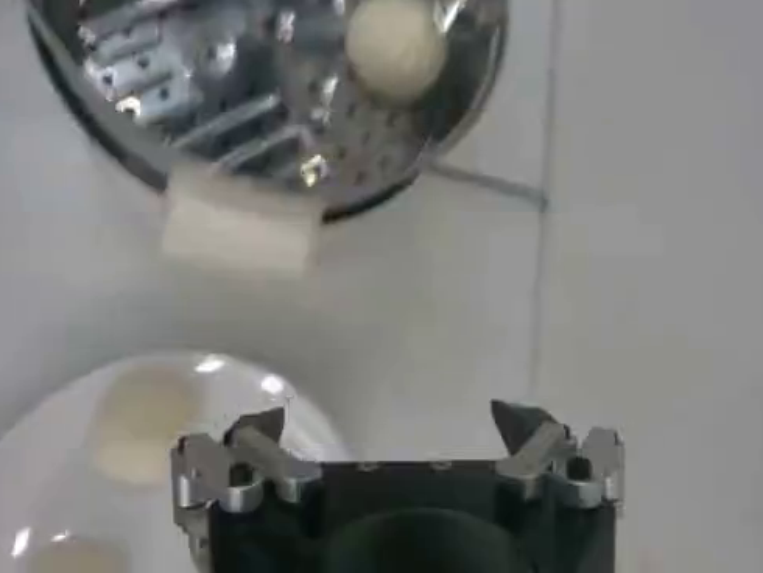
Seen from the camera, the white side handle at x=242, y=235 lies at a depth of 11.0 in.
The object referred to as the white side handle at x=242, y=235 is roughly 3.3 in long.
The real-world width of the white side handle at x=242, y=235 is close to 2.1 in.
